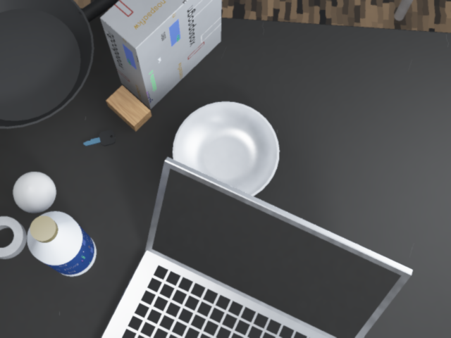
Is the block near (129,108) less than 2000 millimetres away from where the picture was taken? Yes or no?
Yes
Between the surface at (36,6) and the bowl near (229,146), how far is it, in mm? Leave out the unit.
373
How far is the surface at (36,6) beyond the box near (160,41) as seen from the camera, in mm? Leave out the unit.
186
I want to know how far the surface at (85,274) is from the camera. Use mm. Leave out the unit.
964
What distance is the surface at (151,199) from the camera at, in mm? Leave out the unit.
995
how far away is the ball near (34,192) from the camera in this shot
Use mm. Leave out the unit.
938
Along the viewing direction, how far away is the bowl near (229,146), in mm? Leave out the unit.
1016
